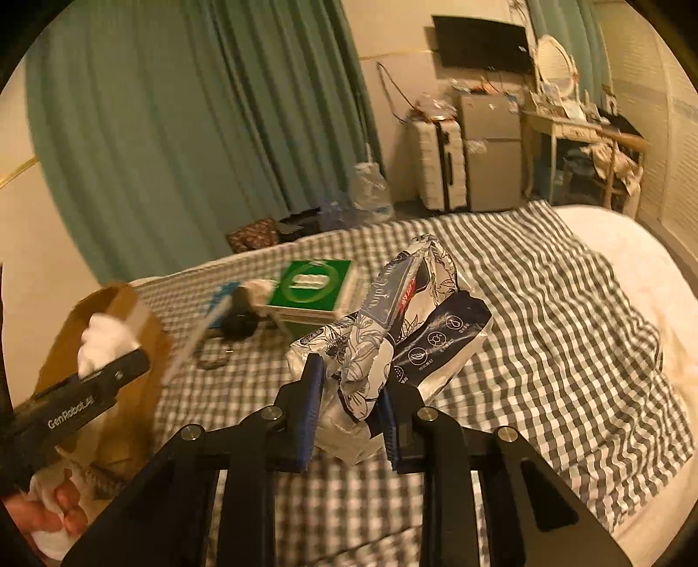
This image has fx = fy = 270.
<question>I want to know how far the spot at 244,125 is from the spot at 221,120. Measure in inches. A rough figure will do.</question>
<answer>10</answer>
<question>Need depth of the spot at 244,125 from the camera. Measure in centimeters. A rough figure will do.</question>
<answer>157</answer>
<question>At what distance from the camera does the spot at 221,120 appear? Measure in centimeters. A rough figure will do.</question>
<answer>134</answer>
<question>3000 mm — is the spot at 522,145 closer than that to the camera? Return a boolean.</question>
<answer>True</answer>
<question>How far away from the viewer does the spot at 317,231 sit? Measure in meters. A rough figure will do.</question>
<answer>1.71</answer>
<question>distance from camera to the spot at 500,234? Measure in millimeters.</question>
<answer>383</answer>
